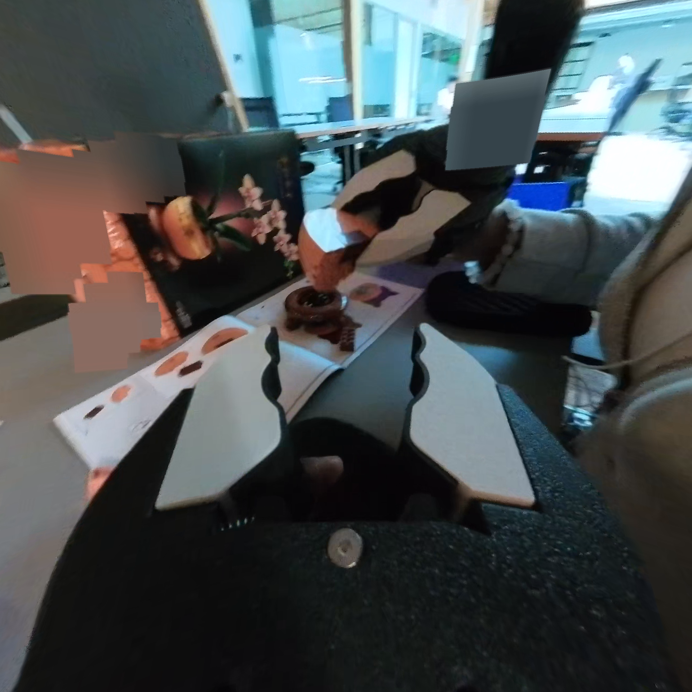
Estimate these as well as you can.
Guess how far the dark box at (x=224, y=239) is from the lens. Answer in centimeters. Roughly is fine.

34

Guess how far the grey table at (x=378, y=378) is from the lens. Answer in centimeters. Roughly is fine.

28

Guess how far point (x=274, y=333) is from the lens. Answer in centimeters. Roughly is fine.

12

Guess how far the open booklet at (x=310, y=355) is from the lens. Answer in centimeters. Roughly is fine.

30

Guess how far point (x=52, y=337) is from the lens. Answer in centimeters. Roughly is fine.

35

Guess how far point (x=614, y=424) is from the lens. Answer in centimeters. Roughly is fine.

16

